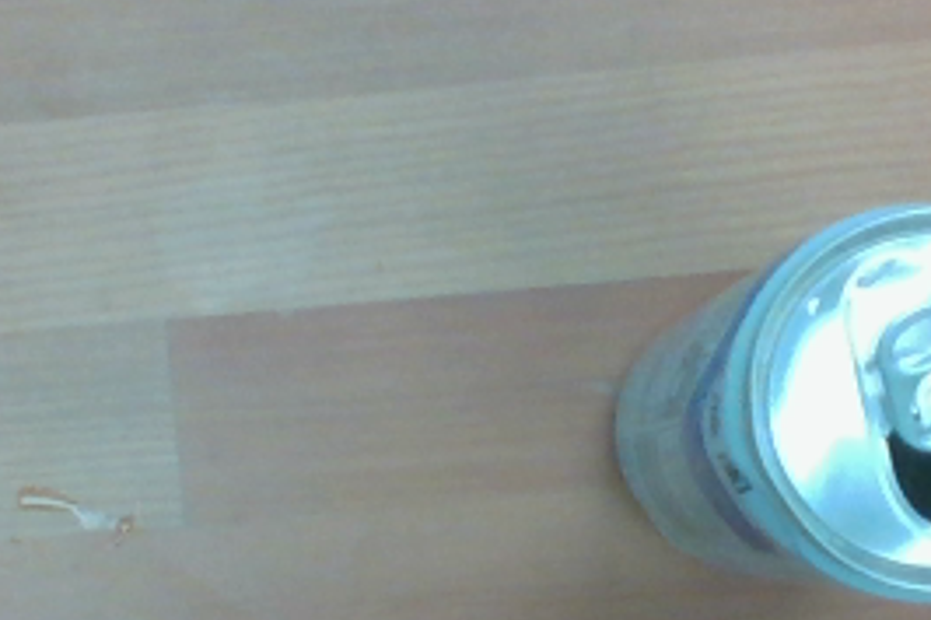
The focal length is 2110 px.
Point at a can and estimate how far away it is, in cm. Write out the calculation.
Pixel: (897, 411)
Endpoints: (878, 211), (878, 593)
Size in pixels = 593 - 211 = 382 px
Actual size: about 5.3 cm
Distance from the camera = focal length * actual size / size in pixels = 2110 * 5.3 / 382 = 29.3 cm
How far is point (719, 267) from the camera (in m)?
0.431
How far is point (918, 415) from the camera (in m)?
0.291
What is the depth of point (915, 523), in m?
0.291
